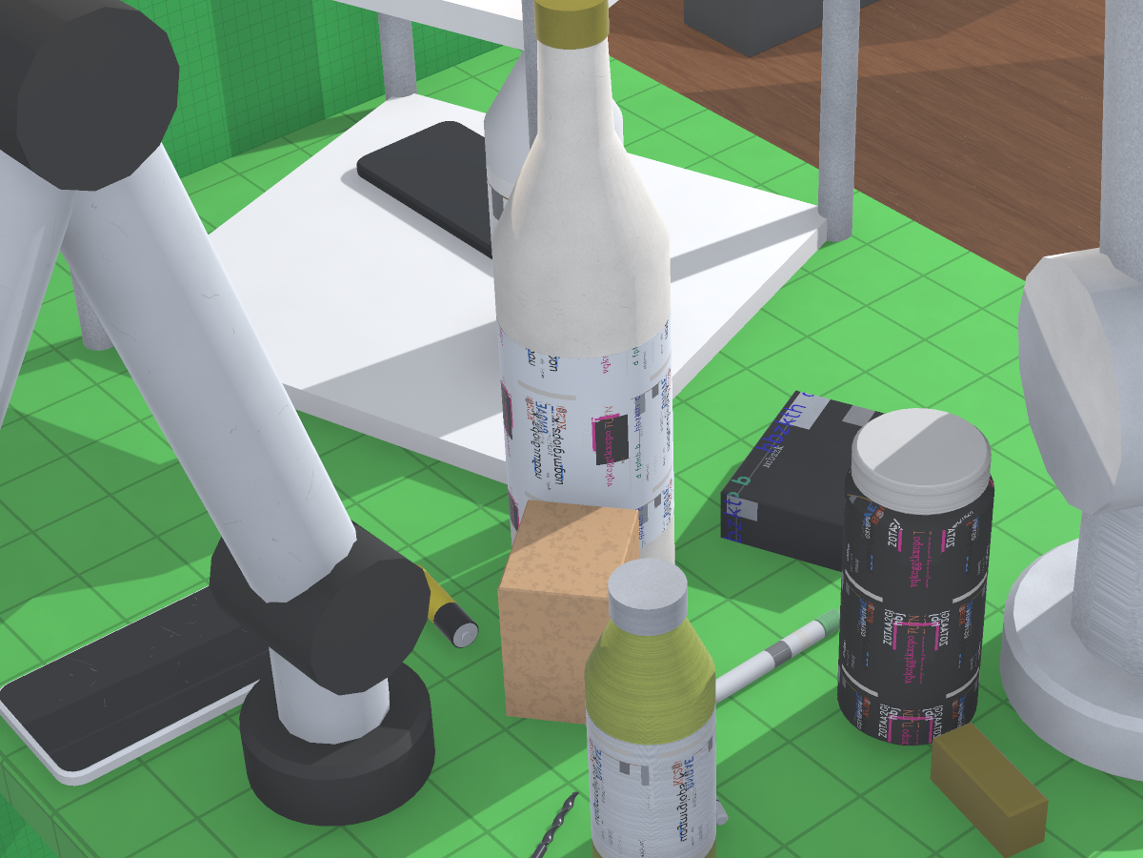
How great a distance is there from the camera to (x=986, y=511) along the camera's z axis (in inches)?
39.70

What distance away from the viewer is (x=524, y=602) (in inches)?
41.60

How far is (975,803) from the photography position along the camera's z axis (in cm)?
102.7

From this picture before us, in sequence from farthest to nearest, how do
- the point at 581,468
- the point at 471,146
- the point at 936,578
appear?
the point at 471,146
the point at 581,468
the point at 936,578

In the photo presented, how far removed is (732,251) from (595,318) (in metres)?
0.34

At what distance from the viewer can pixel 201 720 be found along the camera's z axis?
109.9 centimetres

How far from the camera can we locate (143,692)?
1109 mm

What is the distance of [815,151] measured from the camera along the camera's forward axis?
2.75 m

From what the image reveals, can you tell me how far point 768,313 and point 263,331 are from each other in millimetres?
271

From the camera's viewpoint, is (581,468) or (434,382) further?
(434,382)

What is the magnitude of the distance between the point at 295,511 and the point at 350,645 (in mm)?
71

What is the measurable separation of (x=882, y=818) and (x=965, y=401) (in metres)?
0.30

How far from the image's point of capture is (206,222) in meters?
1.44

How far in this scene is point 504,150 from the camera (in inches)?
47.60

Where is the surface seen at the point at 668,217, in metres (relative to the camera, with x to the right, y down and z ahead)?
(0.054, -0.118, 1.401)

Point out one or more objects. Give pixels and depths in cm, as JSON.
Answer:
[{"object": "box", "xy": [795, 481], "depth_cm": 118.0}]

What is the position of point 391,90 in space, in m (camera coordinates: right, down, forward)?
(-0.110, -0.206, 1.523)

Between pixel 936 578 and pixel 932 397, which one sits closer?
pixel 936 578
